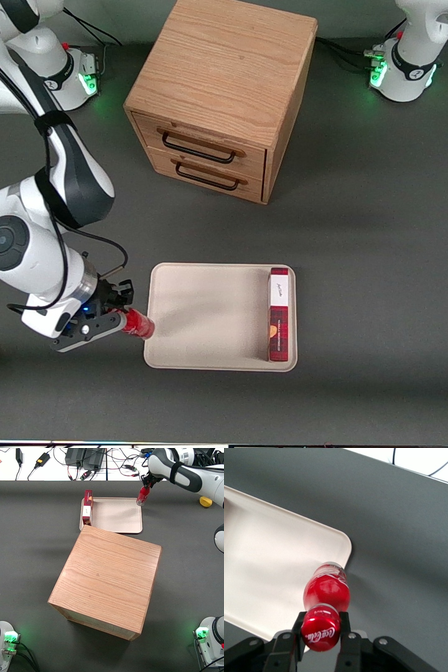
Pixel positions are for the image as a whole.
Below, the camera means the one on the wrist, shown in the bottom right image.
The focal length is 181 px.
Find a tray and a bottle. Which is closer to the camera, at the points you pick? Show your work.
Tray: pixel (269, 569), depth ≈ 37.5 cm
Bottle: pixel (326, 592), depth ≈ 17.4 cm
Comparison: 17.4 < 37.5
Closer: bottle
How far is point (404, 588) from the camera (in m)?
0.356
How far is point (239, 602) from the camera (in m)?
0.379
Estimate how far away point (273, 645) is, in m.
0.101
